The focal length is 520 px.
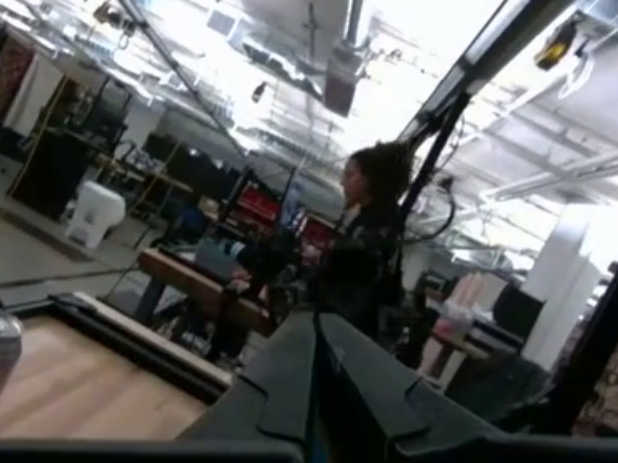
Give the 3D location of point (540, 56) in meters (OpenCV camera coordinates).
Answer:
(1.413, -1.071, 3.308)

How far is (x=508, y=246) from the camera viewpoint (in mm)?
5115

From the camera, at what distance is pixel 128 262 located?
5.345 m

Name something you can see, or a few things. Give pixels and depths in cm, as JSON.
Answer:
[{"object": "person", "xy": [372, 262], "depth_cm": 64.1}]

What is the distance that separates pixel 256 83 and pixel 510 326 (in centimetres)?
340.1

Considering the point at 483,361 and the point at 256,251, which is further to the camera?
the point at 483,361

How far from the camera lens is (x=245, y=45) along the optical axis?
16.849ft

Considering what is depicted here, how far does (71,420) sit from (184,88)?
5.363 metres

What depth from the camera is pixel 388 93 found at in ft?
16.680

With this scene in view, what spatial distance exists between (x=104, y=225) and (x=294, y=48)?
104.59 inches

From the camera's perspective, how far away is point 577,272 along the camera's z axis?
4.556m

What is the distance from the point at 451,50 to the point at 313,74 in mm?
1656

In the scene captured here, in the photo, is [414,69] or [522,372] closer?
[522,372]

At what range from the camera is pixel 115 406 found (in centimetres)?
59.4

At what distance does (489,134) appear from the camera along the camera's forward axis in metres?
4.847

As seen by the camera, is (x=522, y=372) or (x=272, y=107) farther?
(x=272, y=107)

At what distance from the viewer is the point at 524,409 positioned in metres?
0.739

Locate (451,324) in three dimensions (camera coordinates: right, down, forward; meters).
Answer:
(1.117, 0.744, 4.167)
